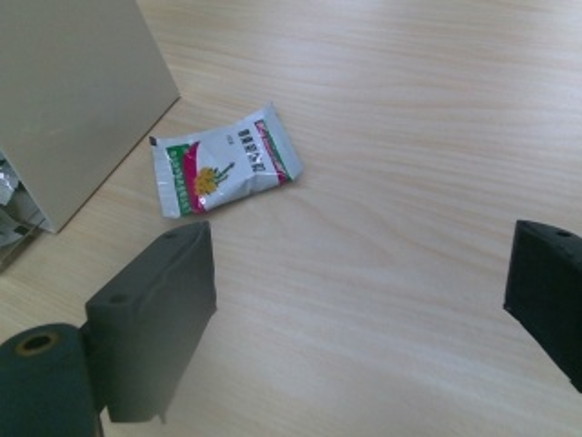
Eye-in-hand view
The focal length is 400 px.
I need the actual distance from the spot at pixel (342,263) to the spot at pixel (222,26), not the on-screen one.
25.6 cm
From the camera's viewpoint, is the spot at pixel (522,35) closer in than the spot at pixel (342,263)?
No
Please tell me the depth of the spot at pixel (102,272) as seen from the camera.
21.6 cm
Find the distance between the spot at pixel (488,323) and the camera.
16.4 cm
